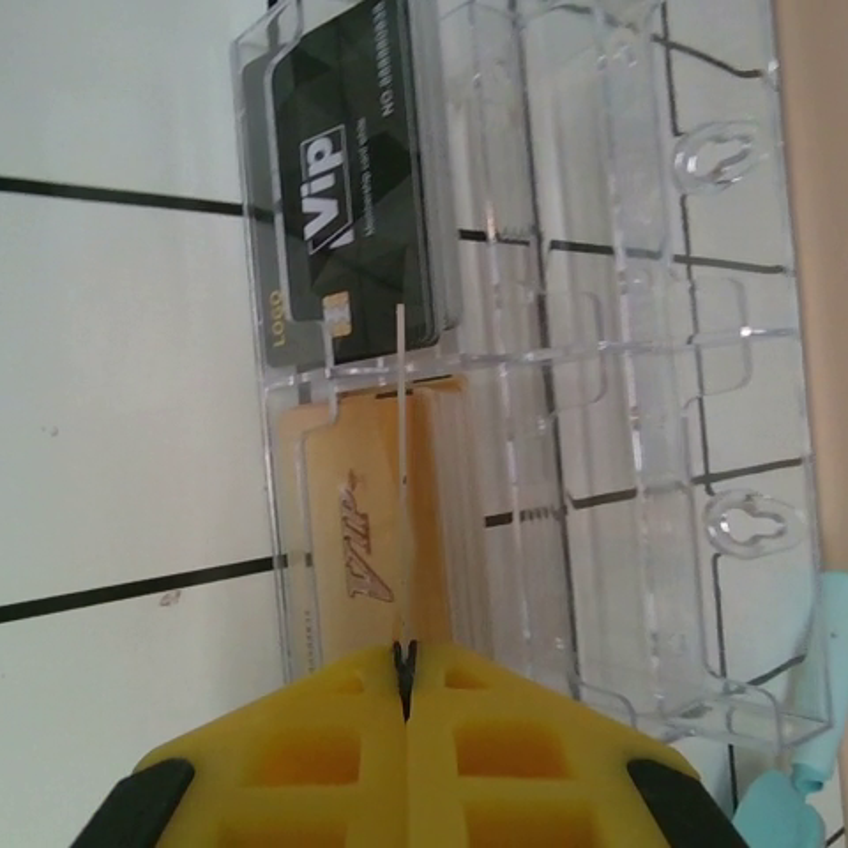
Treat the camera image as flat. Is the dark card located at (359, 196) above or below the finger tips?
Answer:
above
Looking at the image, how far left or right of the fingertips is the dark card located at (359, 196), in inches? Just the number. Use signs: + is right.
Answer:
-0.4
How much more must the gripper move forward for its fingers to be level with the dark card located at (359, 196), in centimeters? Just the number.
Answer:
10.9
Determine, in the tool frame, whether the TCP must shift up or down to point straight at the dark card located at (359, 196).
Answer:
up
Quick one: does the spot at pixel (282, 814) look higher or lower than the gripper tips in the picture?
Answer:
lower
